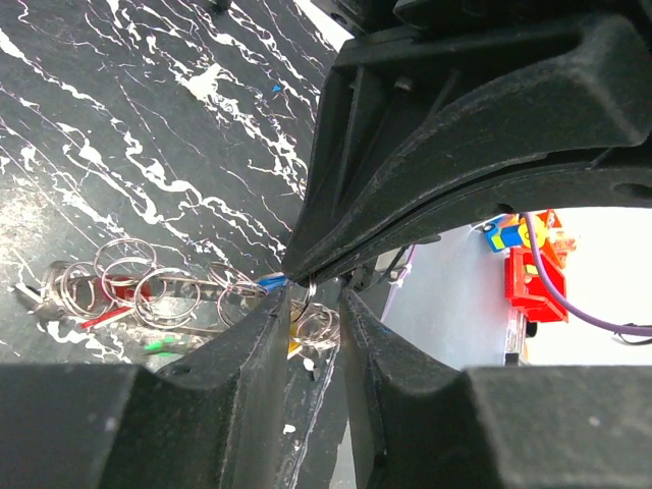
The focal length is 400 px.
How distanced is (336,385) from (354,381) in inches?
16.82

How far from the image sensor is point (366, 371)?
3.16 inches

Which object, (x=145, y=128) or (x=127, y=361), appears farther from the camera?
(x=145, y=128)

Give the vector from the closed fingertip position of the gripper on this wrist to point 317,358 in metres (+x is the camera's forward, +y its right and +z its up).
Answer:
(0.350, 0.000, -0.120)

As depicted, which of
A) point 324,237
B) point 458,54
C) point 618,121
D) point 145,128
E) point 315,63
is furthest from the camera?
point 315,63

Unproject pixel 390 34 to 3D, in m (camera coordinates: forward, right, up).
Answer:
(0.109, 0.020, 0.059)

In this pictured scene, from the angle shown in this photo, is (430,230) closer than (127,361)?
Yes

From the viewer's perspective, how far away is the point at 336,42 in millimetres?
667

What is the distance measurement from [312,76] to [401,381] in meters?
0.612

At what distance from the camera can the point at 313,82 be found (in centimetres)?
60.6

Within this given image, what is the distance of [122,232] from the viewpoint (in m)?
0.374

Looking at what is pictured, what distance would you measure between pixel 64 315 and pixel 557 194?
0.364 metres

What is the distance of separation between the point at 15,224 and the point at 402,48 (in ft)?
1.136

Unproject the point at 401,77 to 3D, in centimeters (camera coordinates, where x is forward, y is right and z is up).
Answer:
(11.2, 2.4, 4.8)

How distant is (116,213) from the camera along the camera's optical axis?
0.374 m

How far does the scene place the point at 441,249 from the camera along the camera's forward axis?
747 millimetres

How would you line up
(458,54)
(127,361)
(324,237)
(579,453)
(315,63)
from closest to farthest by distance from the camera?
(579,453)
(458,54)
(324,237)
(127,361)
(315,63)

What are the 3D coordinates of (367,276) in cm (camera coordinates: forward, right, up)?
(57.8, 7.0, -4.2)

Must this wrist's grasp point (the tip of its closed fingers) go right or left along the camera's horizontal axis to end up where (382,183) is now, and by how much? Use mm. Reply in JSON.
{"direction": "right", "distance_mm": 19}

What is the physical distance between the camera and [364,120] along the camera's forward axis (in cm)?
12.5

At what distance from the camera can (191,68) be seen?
46.4 cm

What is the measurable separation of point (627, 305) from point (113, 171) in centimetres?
259.6

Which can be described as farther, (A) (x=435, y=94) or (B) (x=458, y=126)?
(A) (x=435, y=94)

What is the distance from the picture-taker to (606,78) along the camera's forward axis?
0.192ft

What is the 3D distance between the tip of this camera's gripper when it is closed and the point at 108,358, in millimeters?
276

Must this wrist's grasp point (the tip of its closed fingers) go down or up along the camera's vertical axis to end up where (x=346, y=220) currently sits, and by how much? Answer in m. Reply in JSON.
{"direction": "up", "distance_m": 0.026}

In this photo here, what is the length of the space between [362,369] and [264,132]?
0.475 meters
